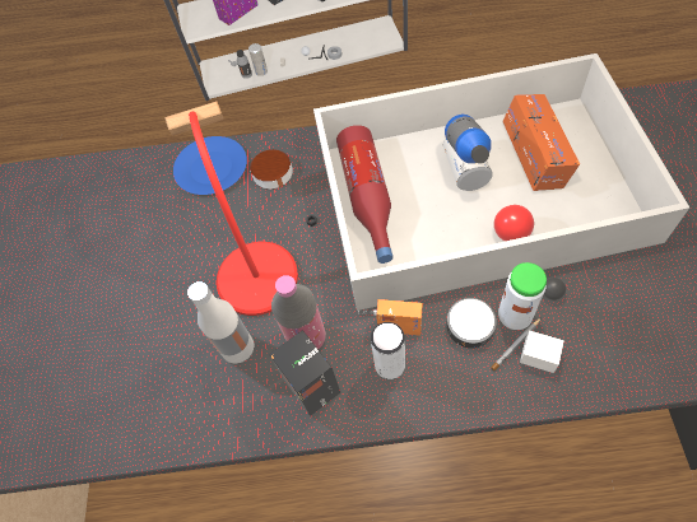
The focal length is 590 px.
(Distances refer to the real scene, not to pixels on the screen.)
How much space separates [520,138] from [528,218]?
0.210m

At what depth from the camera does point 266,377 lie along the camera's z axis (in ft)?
3.448

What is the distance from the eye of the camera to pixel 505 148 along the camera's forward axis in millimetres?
1244

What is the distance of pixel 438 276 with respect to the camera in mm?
1042

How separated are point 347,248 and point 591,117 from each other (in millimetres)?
649

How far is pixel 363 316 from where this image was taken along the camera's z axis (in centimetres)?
109.0

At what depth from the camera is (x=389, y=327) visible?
36.62 inches

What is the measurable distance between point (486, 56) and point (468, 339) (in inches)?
71.28

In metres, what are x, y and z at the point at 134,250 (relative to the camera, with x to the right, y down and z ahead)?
(-0.428, -0.022, 1.207)

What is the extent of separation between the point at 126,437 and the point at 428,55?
2023mm

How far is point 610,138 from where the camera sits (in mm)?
1194

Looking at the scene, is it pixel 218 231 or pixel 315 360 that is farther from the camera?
pixel 218 231

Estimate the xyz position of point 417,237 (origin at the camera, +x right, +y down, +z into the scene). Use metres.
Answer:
(0.135, -0.046, 1.157)

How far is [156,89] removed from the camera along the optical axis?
8.340ft

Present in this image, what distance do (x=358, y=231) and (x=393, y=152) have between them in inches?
8.29

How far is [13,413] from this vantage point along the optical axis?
41.90 inches

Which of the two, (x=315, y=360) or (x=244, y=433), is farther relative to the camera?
(x=244, y=433)

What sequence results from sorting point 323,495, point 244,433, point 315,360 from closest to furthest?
1. point 315,360
2. point 244,433
3. point 323,495

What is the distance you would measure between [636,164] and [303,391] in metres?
0.763

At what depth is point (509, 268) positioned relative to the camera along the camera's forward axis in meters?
1.066

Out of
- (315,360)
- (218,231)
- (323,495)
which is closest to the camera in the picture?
(315,360)

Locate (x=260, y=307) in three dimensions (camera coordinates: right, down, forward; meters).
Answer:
(-0.161, 0.085, 1.098)
